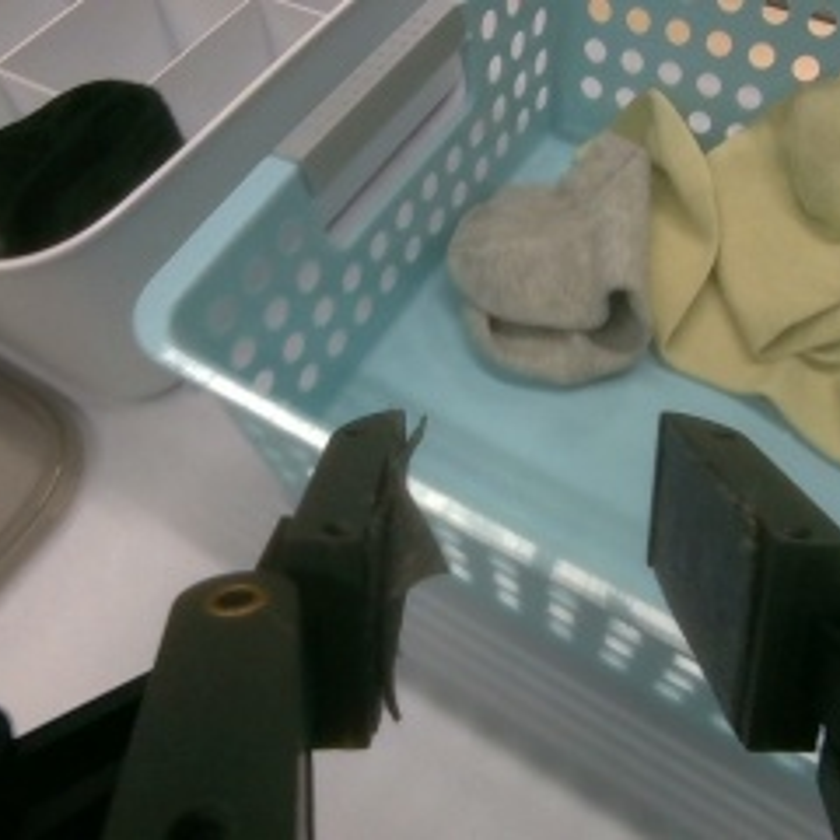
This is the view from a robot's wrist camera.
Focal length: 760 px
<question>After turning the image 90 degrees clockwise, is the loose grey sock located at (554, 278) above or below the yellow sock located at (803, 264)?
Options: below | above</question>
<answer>above</answer>
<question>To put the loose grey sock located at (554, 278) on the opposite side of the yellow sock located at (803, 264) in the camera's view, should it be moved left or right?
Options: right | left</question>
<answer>right</answer>
